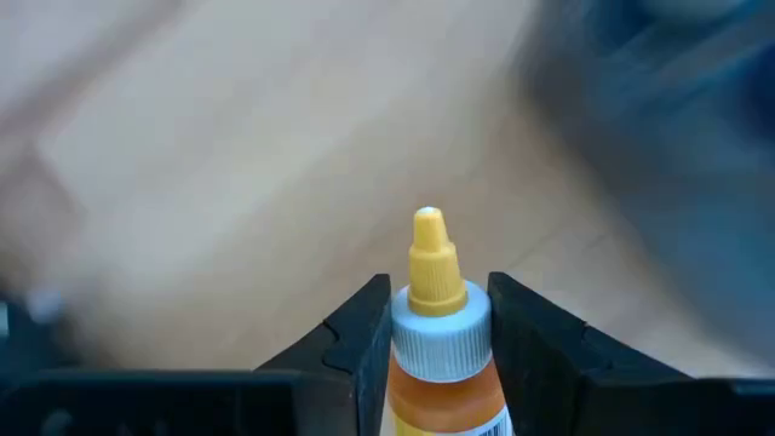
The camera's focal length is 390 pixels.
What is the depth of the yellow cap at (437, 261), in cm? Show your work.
Physical span: about 2.5 cm
Endpoints: (437, 210), (437, 315)
Span in pixels = 315 - 210 = 105 px
Depth = focal length * physical span / span in pixels = 390 * 2.5 / 105 = 9.3 cm
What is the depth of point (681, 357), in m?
0.188
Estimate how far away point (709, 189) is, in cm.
18.3
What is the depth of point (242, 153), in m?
0.193
